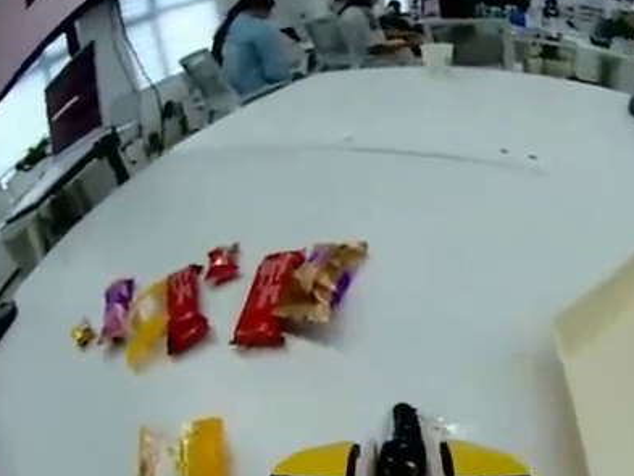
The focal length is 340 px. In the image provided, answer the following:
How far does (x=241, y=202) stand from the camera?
37.6 centimetres

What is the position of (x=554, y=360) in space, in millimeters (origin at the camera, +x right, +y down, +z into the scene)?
(122, 63, 138)

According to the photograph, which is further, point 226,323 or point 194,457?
point 226,323

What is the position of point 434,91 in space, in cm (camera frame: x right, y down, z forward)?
(21.2, -29.5, 60.0)

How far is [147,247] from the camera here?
362 mm

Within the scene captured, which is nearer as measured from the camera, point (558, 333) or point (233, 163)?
point (558, 333)

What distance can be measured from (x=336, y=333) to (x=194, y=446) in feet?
0.344

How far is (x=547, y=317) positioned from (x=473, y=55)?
178.2 centimetres

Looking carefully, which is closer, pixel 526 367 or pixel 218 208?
pixel 526 367

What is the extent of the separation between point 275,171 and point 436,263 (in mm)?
259

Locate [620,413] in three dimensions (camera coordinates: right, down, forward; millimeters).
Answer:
(139, 81, 97)

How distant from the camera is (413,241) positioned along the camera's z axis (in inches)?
9.65

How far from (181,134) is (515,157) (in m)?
5.099

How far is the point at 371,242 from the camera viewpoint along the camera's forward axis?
256mm

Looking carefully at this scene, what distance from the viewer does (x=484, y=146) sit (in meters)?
0.356

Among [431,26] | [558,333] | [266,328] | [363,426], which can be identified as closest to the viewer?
[558,333]

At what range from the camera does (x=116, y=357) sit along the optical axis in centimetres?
23.4

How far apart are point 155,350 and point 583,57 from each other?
15.156 ft

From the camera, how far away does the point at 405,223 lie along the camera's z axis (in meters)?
0.266

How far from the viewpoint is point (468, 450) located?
0.077m

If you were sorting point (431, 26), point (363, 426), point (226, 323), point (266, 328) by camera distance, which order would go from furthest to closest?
point (431, 26)
point (226, 323)
point (266, 328)
point (363, 426)

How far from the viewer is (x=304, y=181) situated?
0.372m

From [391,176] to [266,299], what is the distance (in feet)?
0.617
